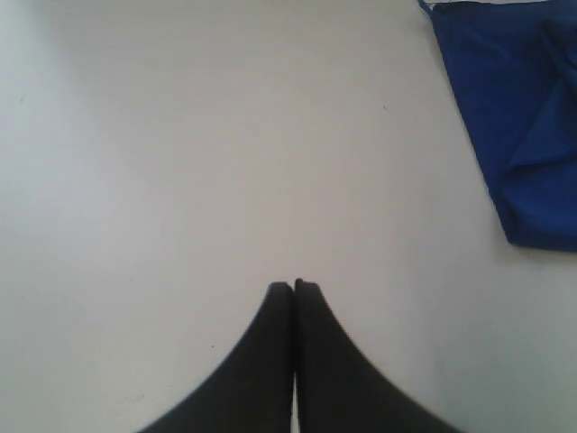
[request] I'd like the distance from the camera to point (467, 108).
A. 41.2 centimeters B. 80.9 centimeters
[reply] A.
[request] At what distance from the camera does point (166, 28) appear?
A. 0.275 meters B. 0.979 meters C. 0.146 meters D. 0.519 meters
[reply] D.
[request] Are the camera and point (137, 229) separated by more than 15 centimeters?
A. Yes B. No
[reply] A.
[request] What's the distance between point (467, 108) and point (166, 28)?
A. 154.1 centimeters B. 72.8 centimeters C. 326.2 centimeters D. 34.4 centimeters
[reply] D.
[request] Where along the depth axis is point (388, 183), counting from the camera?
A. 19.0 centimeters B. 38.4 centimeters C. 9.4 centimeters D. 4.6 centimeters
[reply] B.
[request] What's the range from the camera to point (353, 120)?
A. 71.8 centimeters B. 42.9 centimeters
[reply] B.
